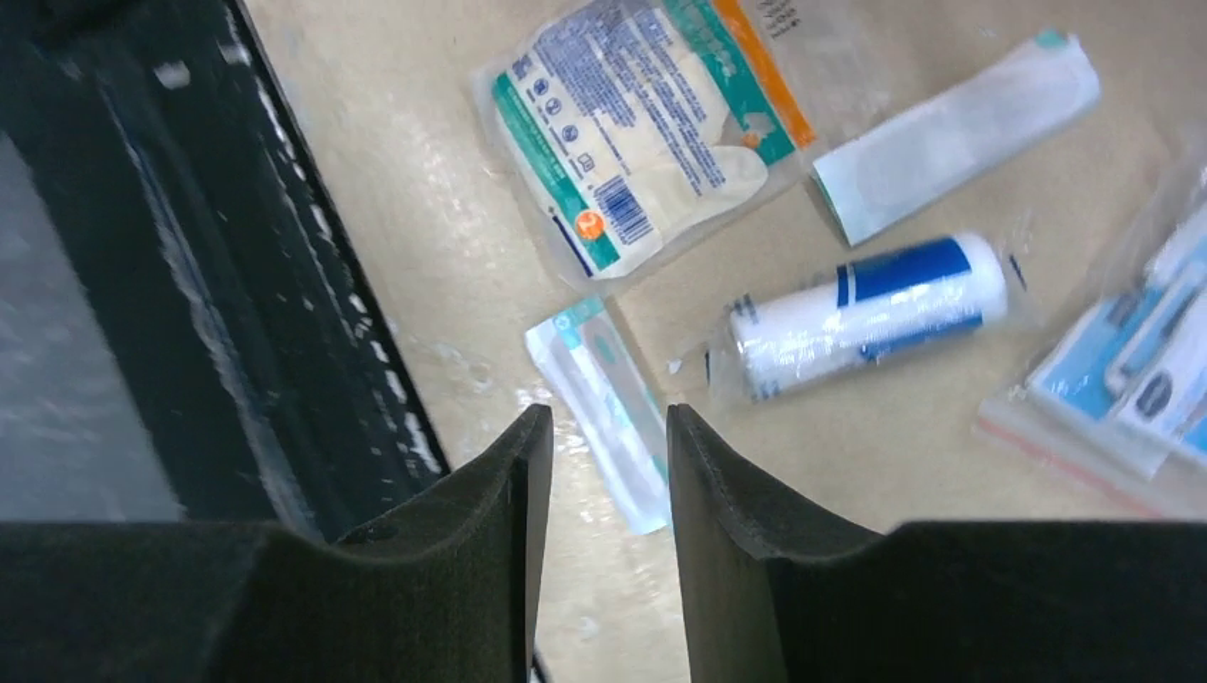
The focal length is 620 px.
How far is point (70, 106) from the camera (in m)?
0.250
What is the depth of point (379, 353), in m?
0.243
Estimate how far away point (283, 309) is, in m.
0.246
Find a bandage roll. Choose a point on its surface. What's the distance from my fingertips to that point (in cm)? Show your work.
Where the fingertips would meet: pixel (608, 414), depth ≈ 15.0 cm
Bandage roll: pixel (907, 298), depth ≈ 18.6 cm
Ahead = object depth − fingertip depth = 18.6 − 15.0 = 3.6 cm
Right of the fingertips ≈ 9.0 cm
Down from the fingertips ≈ -3.1 cm
Straight-line distance = √(ahead² + right² + down²) = √(3.6² + 9.0² + (-3.1)²) = 10.2 cm
